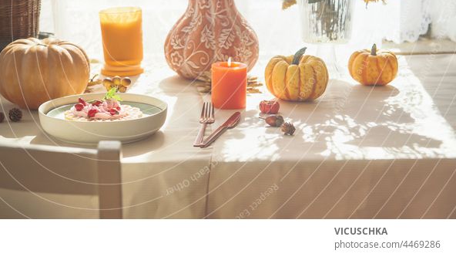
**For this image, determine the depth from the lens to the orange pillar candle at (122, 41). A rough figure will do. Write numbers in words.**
Two hundred twenty-nine centimetres

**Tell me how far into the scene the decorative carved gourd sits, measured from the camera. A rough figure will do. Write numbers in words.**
Two hundred fifteen centimetres

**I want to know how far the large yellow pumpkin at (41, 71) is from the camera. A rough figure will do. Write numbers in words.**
One hundred ninety-eight centimetres

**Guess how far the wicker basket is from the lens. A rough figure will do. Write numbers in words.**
Two hundred seventeen centimetres

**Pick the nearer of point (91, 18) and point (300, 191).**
Point (300, 191)

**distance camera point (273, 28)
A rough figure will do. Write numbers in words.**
Two hundred seventy-two centimetres

